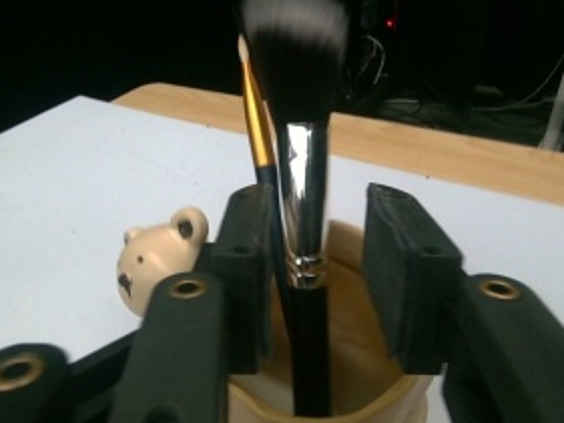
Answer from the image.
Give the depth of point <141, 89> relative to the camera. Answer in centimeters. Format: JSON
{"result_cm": 54.4}
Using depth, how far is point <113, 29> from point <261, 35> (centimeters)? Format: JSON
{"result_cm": 134.3}
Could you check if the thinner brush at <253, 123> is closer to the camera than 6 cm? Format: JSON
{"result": false}
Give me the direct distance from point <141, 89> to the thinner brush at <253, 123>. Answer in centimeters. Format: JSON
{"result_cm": 46.3}
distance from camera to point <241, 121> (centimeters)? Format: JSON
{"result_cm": 43.4}
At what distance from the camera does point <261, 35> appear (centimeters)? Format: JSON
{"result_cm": 9.5}
